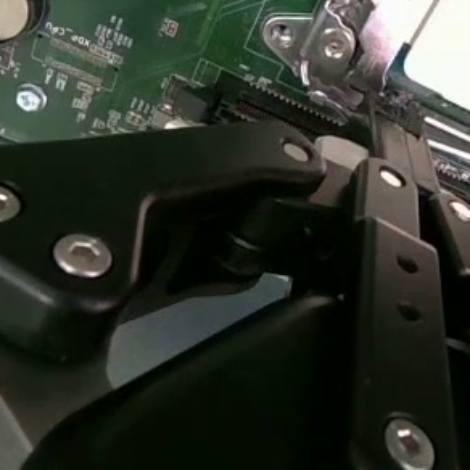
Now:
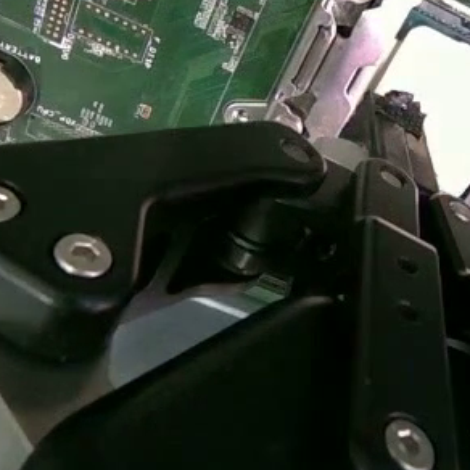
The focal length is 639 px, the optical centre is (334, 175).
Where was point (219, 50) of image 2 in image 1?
out of view
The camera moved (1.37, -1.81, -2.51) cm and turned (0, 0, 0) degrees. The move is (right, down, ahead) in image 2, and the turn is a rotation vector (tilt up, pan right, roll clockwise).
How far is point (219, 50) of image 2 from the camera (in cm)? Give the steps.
Match in image 1: out of view, so can't triangulate
Estimated depth ≈ 17.2 cm
